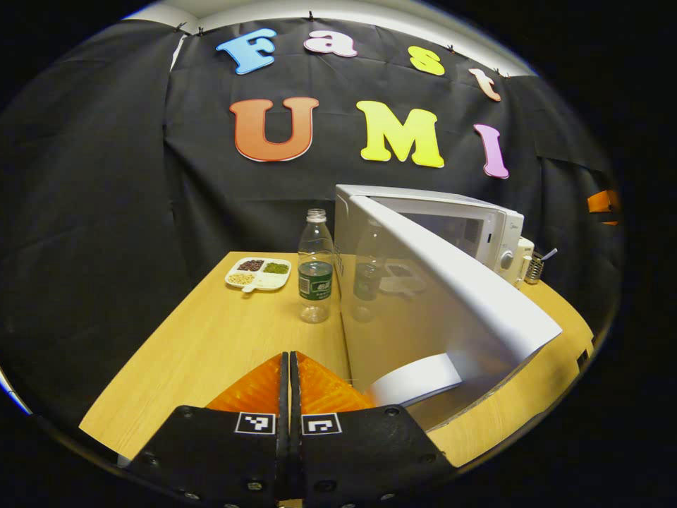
> How do the spot at pixel (349, 215) and the spot at pixel (268, 98) compare, which is closer to the camera?
The spot at pixel (349, 215)
> Estimate depth: the spot at pixel (197, 220).
634 mm
> How far is the spot at pixel (242, 209) from where the picture was taken?
655 mm
> distance camera the spot at pixel (123, 291)
439 mm
